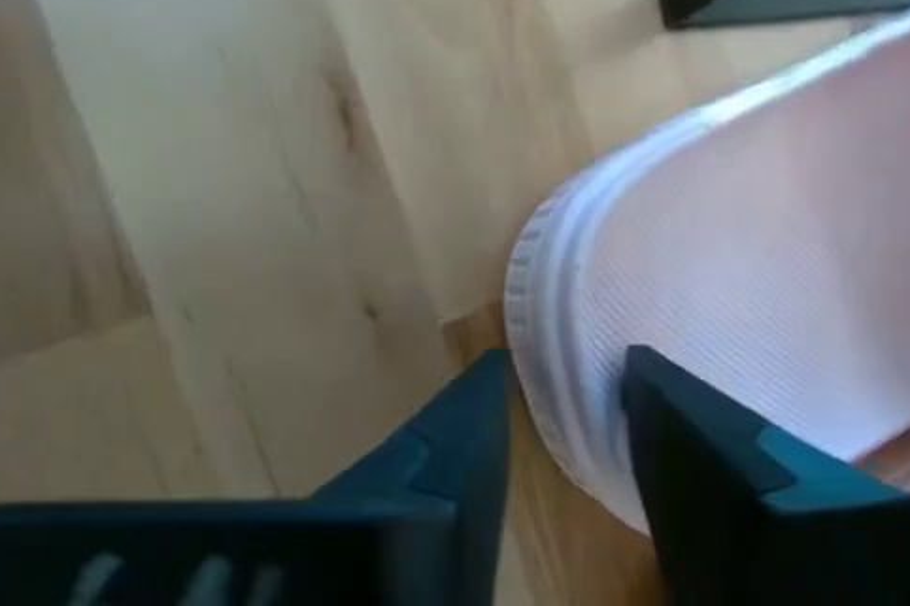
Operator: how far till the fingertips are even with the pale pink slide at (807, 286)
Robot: around 2.5 centimeters
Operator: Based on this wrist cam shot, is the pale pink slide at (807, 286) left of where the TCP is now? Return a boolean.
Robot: false
